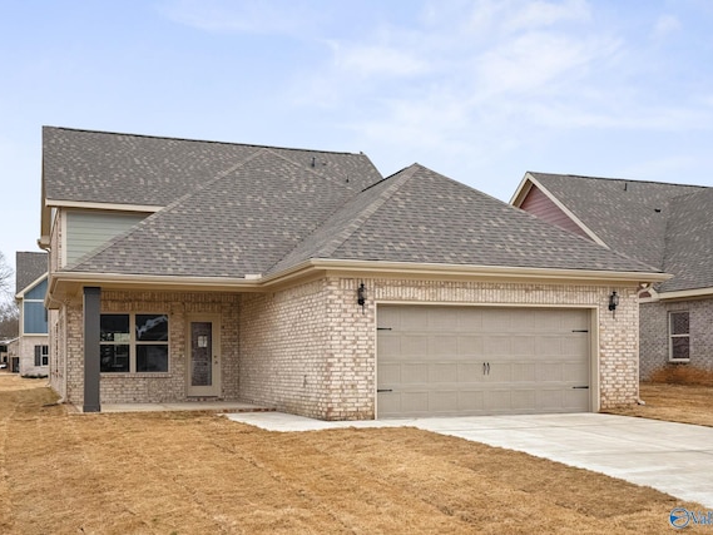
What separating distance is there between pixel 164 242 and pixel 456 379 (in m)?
6.71

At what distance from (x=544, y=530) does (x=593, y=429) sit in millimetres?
6851

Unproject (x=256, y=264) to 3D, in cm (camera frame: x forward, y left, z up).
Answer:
(1807, 210, 5)

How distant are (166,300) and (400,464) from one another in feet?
36.8

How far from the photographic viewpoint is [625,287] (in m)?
16.8

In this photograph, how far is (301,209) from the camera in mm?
20484

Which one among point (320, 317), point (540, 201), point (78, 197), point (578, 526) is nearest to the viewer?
point (578, 526)

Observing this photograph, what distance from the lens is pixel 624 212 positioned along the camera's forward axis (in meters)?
29.1

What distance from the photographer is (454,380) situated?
15.6 metres

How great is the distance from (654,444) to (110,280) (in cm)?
1018

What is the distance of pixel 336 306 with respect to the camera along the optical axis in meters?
14.6

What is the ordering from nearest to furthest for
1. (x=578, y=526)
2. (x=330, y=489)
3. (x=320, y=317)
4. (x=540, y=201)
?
1. (x=578, y=526)
2. (x=330, y=489)
3. (x=320, y=317)
4. (x=540, y=201)

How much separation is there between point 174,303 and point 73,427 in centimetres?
583

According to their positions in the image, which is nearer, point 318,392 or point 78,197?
point 318,392

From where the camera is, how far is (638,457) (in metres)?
10.1

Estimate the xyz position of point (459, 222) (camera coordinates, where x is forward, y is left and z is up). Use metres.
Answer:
(16.97, -2.01, 0.88)

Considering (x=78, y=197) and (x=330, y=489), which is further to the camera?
(x=78, y=197)

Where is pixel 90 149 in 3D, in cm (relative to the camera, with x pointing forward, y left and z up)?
(2384, 736, 326)

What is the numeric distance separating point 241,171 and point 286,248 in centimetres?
374

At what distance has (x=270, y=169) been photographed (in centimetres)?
2216

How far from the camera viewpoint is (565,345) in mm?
16431

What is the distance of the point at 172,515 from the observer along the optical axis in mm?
7475

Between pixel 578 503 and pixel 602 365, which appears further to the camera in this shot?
pixel 602 365
